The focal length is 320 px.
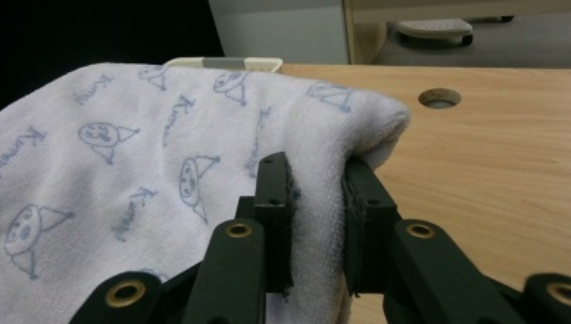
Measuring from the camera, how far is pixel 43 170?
0.126 metres

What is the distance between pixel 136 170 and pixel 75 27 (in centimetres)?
121.8

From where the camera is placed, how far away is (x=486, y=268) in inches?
9.23

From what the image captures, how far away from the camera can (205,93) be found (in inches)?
5.79

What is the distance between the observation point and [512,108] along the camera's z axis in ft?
1.189

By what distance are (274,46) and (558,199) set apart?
153.7cm

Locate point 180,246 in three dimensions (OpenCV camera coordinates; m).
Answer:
(-0.033, 0.026, 0.100)

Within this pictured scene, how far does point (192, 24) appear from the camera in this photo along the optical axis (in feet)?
4.670

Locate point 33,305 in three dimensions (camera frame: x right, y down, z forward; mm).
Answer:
(-80, 46, 101)

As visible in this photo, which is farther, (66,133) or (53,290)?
(66,133)

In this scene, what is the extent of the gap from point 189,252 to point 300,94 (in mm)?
63

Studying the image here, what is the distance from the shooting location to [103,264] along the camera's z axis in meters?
0.108

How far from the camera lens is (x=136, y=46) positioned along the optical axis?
1.245 meters

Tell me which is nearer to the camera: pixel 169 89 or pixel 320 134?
pixel 320 134

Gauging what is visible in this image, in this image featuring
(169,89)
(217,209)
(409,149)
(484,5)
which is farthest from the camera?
(484,5)

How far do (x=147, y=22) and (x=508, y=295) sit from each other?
1.458 meters

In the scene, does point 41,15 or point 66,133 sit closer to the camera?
point 66,133

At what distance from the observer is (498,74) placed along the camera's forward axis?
419 millimetres

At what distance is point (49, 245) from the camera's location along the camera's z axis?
0.106 metres

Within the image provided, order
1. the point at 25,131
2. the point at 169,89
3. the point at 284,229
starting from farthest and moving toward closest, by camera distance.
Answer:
1. the point at 169,89
2. the point at 25,131
3. the point at 284,229

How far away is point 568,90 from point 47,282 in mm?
494

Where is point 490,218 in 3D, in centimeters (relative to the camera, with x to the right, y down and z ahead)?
(17.0, 4.7, 26.5)
